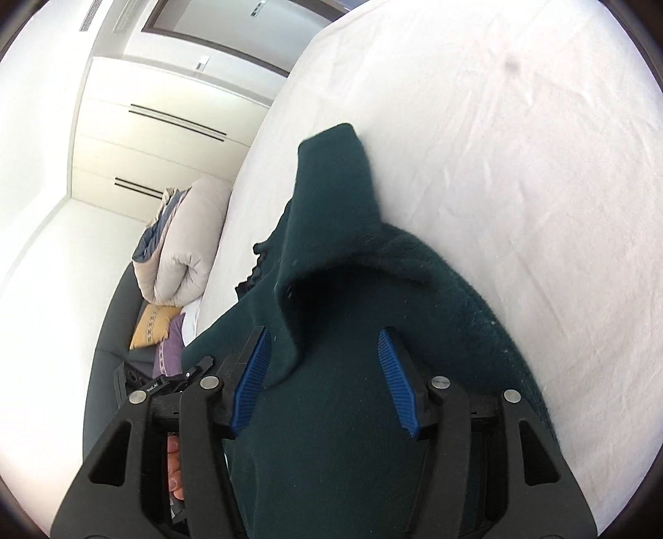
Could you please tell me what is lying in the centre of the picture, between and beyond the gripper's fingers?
A dark green piece of fabric
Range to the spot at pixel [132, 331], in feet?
about 4.5 feet
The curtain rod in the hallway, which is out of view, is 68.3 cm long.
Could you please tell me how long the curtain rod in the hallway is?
The curtain rod in the hallway is 68.3 cm long.
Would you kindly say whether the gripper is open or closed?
The gripper is open.
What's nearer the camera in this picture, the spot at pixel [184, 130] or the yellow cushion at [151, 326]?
the yellow cushion at [151, 326]
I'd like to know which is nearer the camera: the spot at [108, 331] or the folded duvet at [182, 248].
the folded duvet
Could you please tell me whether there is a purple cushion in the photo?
Yes, there is a purple cushion in the photo.
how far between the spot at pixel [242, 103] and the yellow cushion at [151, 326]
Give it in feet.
about 6.1 feet
